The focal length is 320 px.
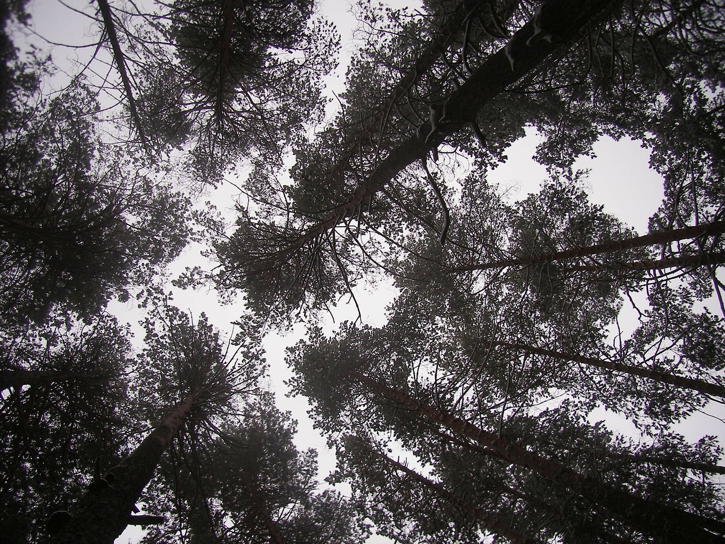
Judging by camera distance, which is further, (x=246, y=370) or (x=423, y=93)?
(x=246, y=370)

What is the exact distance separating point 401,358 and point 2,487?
22.9 feet

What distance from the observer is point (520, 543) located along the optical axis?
5160mm

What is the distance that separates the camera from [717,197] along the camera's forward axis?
201 inches

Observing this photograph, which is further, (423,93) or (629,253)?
(629,253)

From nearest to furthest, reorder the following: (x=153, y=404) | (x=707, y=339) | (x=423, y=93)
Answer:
(x=423, y=93), (x=707, y=339), (x=153, y=404)

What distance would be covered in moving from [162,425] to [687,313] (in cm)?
963

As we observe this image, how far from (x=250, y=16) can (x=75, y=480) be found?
25.7ft

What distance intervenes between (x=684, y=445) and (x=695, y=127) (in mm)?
5444

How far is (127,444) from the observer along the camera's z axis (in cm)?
695

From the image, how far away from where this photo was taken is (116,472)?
12.1ft

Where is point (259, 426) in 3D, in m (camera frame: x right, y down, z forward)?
(-3.17, 4.76, 9.89)

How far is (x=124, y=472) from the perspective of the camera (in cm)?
371

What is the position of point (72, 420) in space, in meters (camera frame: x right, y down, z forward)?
(-4.60, 2.36, 5.09)

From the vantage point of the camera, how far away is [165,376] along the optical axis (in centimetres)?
697

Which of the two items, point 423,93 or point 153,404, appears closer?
point 423,93

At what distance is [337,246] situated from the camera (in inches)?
259

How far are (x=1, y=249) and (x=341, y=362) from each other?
22.0ft

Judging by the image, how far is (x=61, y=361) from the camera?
579 cm

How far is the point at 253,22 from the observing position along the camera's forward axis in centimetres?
424

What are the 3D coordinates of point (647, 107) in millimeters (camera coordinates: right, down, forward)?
(5482, -3152, 6164)

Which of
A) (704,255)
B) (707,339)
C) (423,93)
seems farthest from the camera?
(707,339)

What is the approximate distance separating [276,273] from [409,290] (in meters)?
4.16
